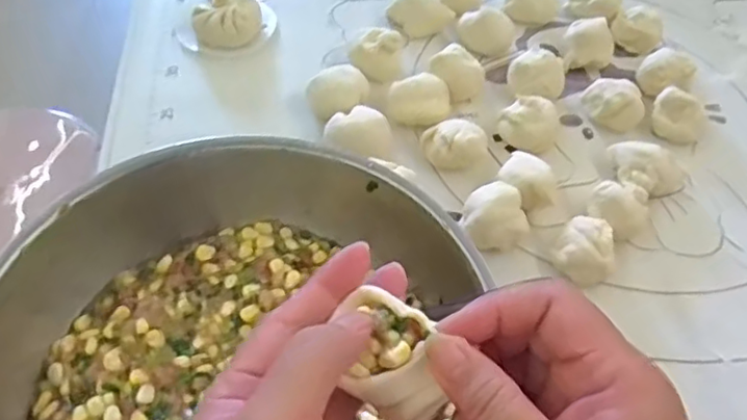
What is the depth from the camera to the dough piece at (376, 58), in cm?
54.4
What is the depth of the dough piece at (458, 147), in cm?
49.2
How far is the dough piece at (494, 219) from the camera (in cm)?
44.6
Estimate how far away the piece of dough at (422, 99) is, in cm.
52.4
